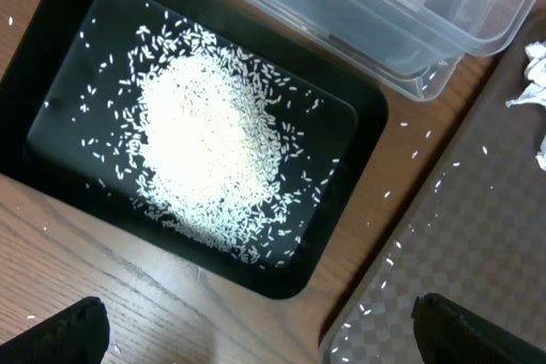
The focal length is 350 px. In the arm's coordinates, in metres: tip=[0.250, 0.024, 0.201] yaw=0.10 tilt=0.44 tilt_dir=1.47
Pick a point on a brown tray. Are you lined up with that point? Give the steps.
Brown tray: at (485, 247)
Going straight down, the gripper lands at: (234, 224)
Error right in the image: about 0.233 m
Error up in the image: about -0.021 m
Image right, in the arm's axes = (cos(yaw), sin(yaw)) = (cos(0.10), sin(0.10)) = (0.995, 0.100)
Image up, in the arm's axes = (-sin(yaw), cos(yaw)) = (-0.100, 0.995)
Move = error right * image right + error up * image up = 0.233 * (0.995, 0.100) + (-0.021) * (-0.100, 0.995) = (0.234, 0.002) m
Goal = tip + move = (0.250, 0.024) + (0.234, 0.002) = (0.484, 0.026) m
Distance to move = sqrt(0.234^2 + 0.002^2) = 0.234 m
Lined up (within 0.02 m)? 0.234 >= 0.02, so no
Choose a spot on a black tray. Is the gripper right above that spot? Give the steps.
Black tray: at (38, 158)
Going straight down, the gripper lands at: (234, 224)
Error right in the image: about -0.164 m
Error up in the image: about 0.054 m
Image right, in the arm's axes = (cos(yaw), sin(yaw)) = (cos(0.10), sin(0.10)) = (0.995, 0.100)
Image up, in the arm's axes = (-sin(yaw), cos(yaw)) = (-0.100, 0.995)
Move = error right * image right + error up * image up = -0.164 * (0.995, 0.100) + 0.054 * (-0.100, 0.995) = (-0.169, 0.037) m
Goal = tip + move = (0.250, 0.024) + (-0.169, 0.037) = (0.081, 0.061) m
Distance to move = sqrt((-0.169)^2 + 0.037^2) = 0.173 m
Lined up (within 0.02 m)? 0.173 >= 0.02, so no
